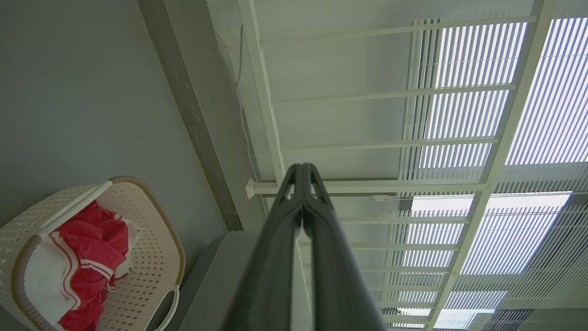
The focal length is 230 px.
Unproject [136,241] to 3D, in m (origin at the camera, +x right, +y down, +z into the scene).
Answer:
(-0.338, 0.181, 0.475)

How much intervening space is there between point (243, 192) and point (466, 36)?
3.363ft

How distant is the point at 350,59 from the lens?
89.8 cm

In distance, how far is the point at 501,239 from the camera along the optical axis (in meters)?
1.130

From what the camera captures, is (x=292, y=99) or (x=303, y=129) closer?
(x=292, y=99)

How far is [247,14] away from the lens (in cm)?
65.4

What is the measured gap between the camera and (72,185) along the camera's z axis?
0.401 m

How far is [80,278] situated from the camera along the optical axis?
0.336m

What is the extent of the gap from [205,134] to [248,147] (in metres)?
0.311

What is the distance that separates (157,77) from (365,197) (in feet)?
3.411

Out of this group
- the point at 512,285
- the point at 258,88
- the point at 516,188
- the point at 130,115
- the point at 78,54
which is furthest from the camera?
the point at 512,285

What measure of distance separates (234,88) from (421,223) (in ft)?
3.449

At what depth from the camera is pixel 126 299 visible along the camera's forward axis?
42.6 cm

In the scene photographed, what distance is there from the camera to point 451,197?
3.271ft

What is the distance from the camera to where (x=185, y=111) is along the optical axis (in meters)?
0.703

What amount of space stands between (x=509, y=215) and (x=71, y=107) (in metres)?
1.670

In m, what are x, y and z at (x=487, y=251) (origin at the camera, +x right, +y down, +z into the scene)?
(1.069, 0.516, 1.183)

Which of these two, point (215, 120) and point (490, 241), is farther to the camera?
point (490, 241)

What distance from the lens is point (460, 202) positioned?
1003 millimetres

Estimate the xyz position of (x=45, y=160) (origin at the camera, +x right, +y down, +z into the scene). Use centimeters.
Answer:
(-42.3, 0.5, 36.1)

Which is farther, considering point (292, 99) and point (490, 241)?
point (490, 241)

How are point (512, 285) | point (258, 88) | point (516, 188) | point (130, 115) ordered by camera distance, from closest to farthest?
1. point (130, 115)
2. point (258, 88)
3. point (516, 188)
4. point (512, 285)

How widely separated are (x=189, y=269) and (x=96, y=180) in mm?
410
